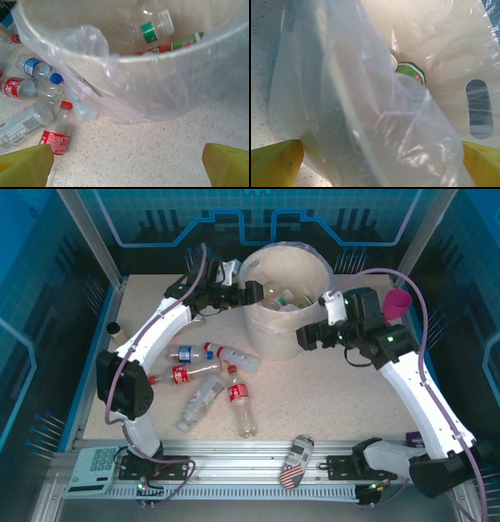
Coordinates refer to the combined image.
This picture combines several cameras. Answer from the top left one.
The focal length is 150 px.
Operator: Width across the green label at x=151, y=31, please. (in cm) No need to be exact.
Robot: Approx. 2 centimetres.
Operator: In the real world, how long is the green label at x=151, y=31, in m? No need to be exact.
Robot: Approx. 0.03 metres.
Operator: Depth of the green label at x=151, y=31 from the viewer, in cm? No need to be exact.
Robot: Approx. 25 centimetres.
